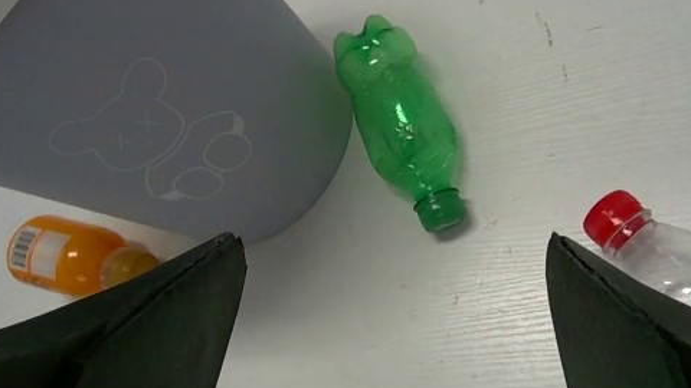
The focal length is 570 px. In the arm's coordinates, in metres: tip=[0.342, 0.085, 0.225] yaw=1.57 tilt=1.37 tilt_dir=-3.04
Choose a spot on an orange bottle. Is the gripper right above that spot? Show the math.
Orange bottle: pixel (58, 253)
Where the gripper would land: (570, 362)
Error right in the picture ~ -0.392 m
Error up in the picture ~ 0.100 m
Picture right, in the arm's axes = (cos(yaw), sin(yaw)) = (cos(1.57), sin(1.57)) = (0.001, 1.000)
Picture up, in the arm's axes = (-sin(yaw), cos(yaw)) = (-1.000, 0.001)
Move = error right * picture right + error up * picture up = -0.392 * (0.001, 1.000) + 0.100 * (-1.000, 0.001) = (-0.100, -0.392) m
New position = tip + move = (0.342, 0.085) + (-0.100, -0.392) = (0.242, -0.307) m
Distance to move = sqrt((-0.100)**2 + (-0.392)**2) = 0.405 m
Lined up (within 0.02 m)? 0.405 >= 0.02, so no
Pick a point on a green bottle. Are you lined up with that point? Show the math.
Green bottle: pixel (403, 121)
Where the gripper would land: (570, 362)
Error right in the picture ~ -0.085 m
Error up in the picture ~ 0.158 m
Picture right, in the arm's axes = (cos(yaw), sin(yaw)) = (cos(1.57), sin(1.57)) = (0.001, 1.000)
Picture up, in the arm's axes = (-sin(yaw), cos(yaw)) = (-1.000, 0.001)
Move = error right * picture right + error up * picture up = -0.085 * (0.001, 1.000) + 0.158 * (-1.000, 0.001) = (-0.158, -0.085) m
New position = tip + move = (0.342, 0.085) + (-0.158, -0.085) = (0.184, 0.000) m
Distance to move = sqrt((-0.158)**2 + (-0.085)**2) = 0.179 m
Lined up (within 0.02 m)? 0.179 >= 0.02, so no
